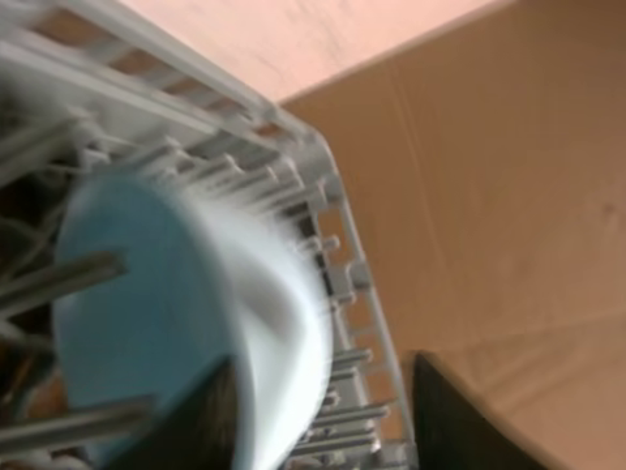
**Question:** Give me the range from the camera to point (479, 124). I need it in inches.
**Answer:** 21.1

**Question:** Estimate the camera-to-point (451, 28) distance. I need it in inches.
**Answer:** 21.4

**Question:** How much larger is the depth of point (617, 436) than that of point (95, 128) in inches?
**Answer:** 9.5

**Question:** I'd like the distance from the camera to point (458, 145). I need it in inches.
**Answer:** 21.5

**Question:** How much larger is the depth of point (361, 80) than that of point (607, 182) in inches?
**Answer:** 4.2

